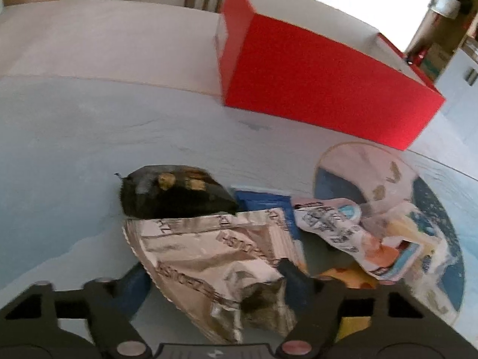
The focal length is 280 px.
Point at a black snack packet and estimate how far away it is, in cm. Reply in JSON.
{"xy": [172, 195], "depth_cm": 17.1}
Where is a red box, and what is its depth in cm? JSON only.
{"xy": [322, 97], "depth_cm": 27.4}
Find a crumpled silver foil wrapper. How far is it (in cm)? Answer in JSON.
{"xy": [217, 248], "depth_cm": 14.2}
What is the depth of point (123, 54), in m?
0.314
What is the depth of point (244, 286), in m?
0.130
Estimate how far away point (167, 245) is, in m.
0.140
